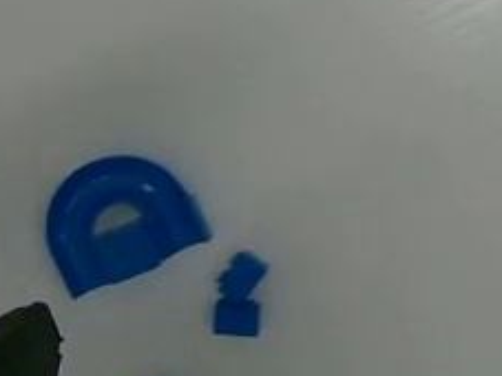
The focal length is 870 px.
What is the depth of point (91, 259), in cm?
28.2
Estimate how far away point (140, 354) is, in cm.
30.3
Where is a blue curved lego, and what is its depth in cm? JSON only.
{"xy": [171, 226], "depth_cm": 28.3}
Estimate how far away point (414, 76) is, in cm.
28.1
